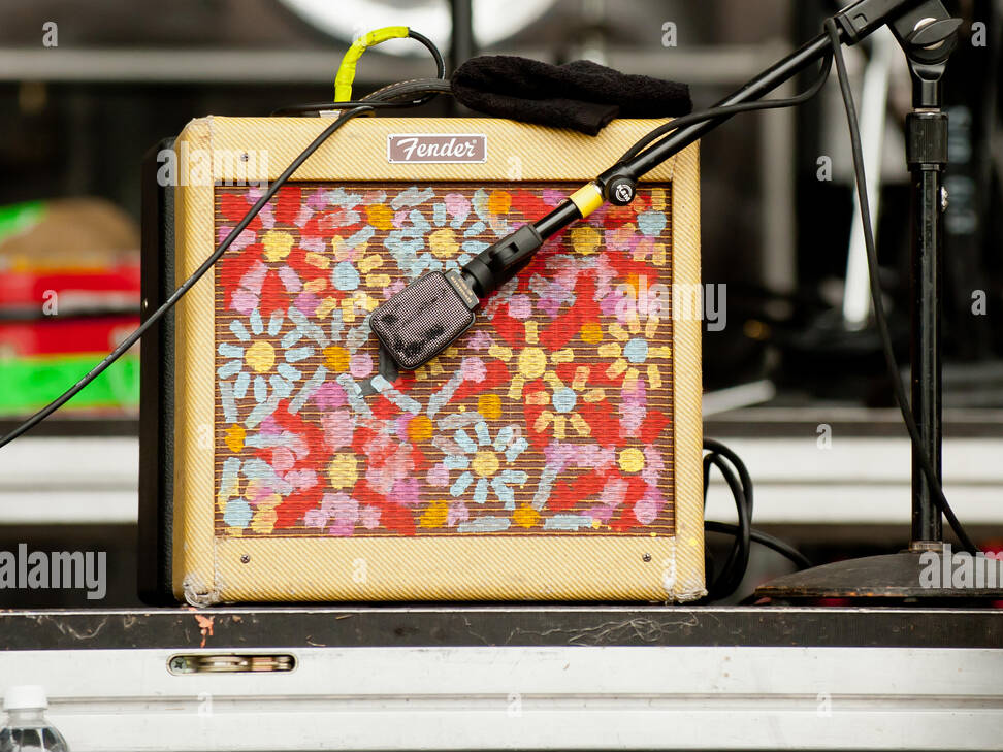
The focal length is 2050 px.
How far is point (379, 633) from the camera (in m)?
1.507
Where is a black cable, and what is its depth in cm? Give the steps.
Position in the image: (877, 292)
Edge pixels: (826, 22), (970, 553)
Size in the image = sqrt((970 - 826)**2 + (553 - 22)**2) = 550 px
True size ~ 41.6 cm
Distance from the camera = focal length * true size / size in the image = 2050 * 41.6 / 550 = 155.1 cm
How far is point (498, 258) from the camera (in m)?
1.502
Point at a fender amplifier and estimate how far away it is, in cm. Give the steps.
Position in the image: (434, 435)
Edge pixels: (146, 351), (697, 395)
Size in the image = sqrt((697 - 146)**2 + (395 - 351)**2) = 553 px
True size ~ 41.5 cm
Distance from the camera = focal length * true size / size in the image = 2050 * 41.5 / 553 = 153.8 cm
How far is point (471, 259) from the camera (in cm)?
153.2
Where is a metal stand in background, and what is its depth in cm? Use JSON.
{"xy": [927, 262], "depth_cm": 157.3}
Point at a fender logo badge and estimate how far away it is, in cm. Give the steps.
Position in the image: (437, 149)
Edge pixels: (387, 149), (487, 149)
Size in the image = 487 - 387 = 100 px
True size ~ 7.6 cm
Distance from the camera = focal length * true size / size in the image = 2050 * 7.6 / 100 = 155.8 cm
